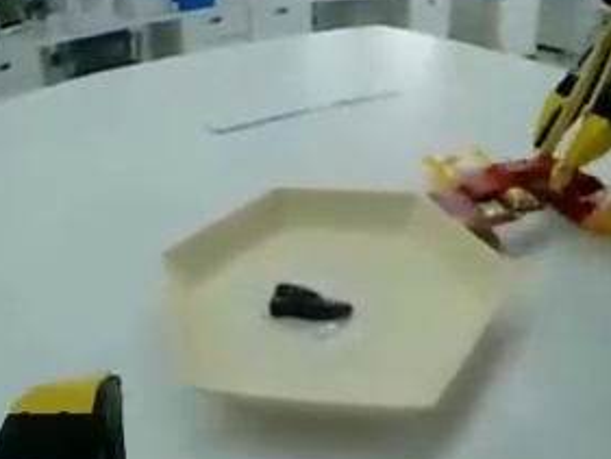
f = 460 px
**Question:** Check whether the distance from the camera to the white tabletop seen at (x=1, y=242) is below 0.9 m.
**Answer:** Yes

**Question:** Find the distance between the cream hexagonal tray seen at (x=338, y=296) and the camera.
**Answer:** 0.293 m

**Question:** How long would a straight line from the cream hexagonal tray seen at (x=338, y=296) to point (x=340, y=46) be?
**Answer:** 0.883 m

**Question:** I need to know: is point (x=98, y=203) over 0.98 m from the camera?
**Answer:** No

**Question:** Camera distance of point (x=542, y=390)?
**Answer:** 0.215 m

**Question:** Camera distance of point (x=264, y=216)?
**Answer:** 0.352 m

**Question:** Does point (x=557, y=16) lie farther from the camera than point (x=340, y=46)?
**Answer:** Yes

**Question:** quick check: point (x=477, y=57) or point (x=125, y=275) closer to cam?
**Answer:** Point (x=125, y=275)

